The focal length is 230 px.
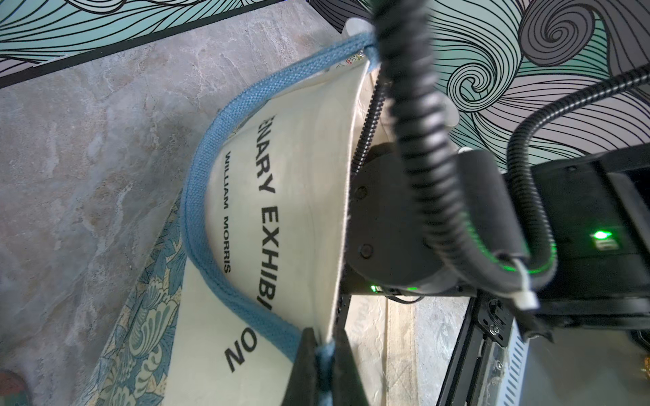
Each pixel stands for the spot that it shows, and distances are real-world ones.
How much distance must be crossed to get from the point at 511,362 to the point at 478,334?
0.229 ft

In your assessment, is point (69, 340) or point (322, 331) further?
point (69, 340)

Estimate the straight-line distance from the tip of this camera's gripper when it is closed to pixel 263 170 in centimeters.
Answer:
8.1

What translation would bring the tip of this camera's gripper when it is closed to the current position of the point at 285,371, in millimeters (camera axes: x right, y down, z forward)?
(-16, 20, 8)

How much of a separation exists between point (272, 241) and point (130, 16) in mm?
507

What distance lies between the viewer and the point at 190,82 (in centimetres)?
38.7

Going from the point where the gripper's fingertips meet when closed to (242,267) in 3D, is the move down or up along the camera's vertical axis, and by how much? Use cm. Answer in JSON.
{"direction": "up", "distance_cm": 1.9}

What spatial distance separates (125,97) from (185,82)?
8.8 centimetres

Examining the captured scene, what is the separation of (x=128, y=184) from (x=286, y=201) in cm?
30.4

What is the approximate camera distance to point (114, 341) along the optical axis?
9.46 inches

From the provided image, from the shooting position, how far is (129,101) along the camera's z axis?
0.341 meters

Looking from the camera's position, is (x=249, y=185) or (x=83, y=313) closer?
(x=249, y=185)

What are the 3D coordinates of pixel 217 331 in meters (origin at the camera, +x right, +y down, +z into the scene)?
(-0.060, 0.067, 0.132)

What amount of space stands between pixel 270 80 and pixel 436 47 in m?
0.566

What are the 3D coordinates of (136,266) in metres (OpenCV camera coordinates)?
(-0.219, 0.066, 0.270)

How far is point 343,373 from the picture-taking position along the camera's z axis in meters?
0.069

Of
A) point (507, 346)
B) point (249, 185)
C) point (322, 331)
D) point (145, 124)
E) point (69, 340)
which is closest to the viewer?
point (322, 331)

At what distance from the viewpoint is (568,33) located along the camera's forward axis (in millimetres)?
414

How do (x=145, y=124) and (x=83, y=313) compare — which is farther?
(x=145, y=124)

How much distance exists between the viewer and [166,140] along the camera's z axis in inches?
13.25

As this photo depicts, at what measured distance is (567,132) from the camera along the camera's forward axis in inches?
19.20

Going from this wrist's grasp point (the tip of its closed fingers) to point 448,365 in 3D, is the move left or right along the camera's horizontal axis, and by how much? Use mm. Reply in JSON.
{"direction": "right", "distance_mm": 196}

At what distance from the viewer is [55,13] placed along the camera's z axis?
31.6 cm

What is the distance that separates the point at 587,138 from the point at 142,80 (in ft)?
2.785

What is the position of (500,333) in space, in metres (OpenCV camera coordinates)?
(0.311, 0.205, 0.392)

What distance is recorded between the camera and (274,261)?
0.112 metres

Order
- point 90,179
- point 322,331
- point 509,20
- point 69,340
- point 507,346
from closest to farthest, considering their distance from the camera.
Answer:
point 322,331
point 69,340
point 90,179
point 507,346
point 509,20
